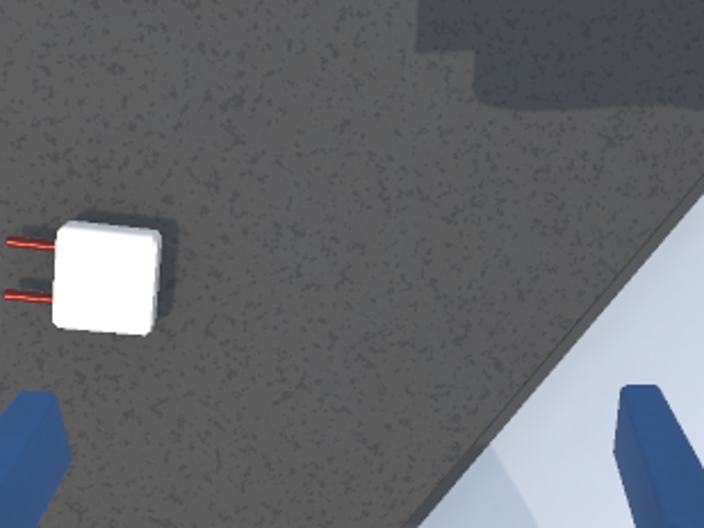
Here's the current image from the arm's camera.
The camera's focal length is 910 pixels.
Camera-to-point (151,390) range?
Answer:
approx. 35.3 cm
For this image, is point (254,508) less than 70 cm away from the camera?
Answer:
yes
Checking: how far is the plug at (99,276) from point (105,67)?
Answer:
approx. 7.3 cm
I want to know how far point (151,390) is from point (158,3).
Answer:
approx. 14.0 cm
Depth of the plug at (99,276) from the viewer?
Answer:
approx. 32.4 cm
Please report the distance between the lens and point (600,256).
Answer:
approx. 35.8 cm
